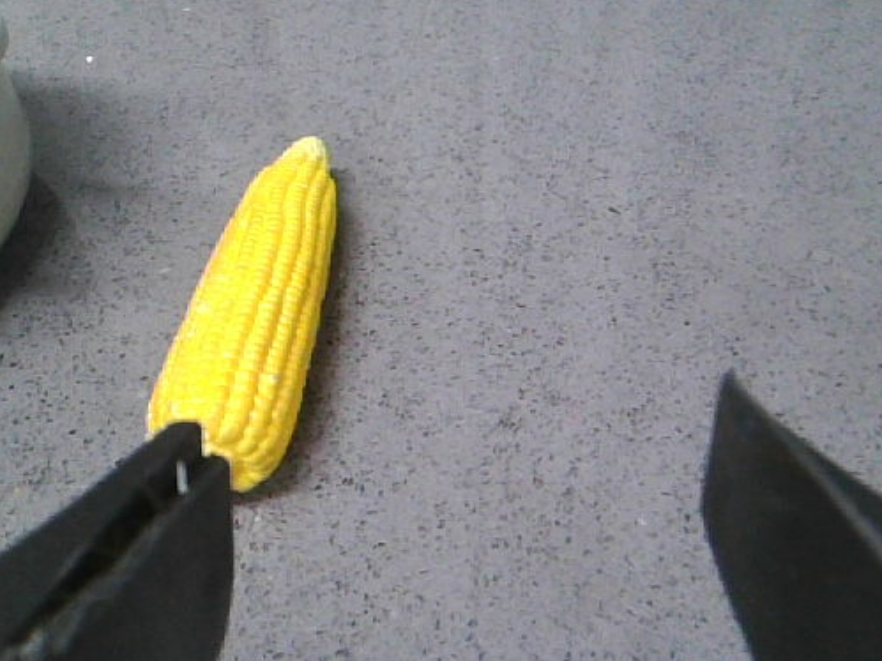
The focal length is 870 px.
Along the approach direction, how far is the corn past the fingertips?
16.3 centimetres
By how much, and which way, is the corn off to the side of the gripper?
left: 7.7 centimetres
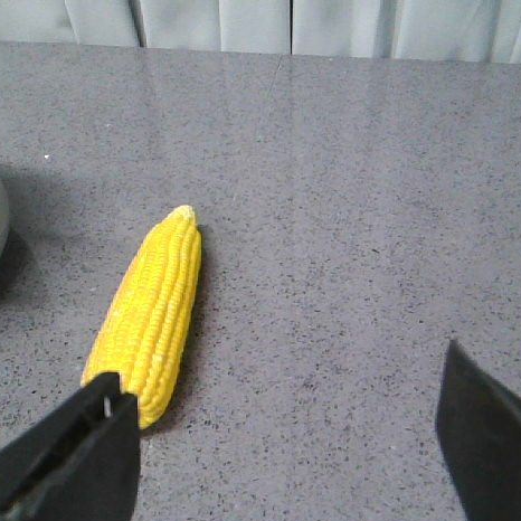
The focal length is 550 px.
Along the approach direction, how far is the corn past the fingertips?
17.0 centimetres
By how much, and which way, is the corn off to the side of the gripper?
left: 7.9 centimetres
